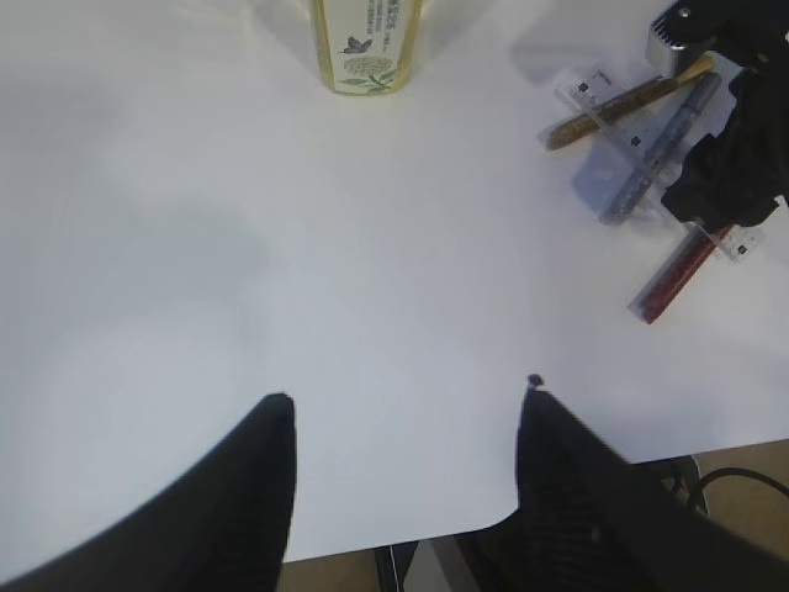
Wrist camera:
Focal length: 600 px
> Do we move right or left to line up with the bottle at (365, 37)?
left
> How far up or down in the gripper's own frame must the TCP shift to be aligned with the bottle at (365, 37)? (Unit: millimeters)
75 up
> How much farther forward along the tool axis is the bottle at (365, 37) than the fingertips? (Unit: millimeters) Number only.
250
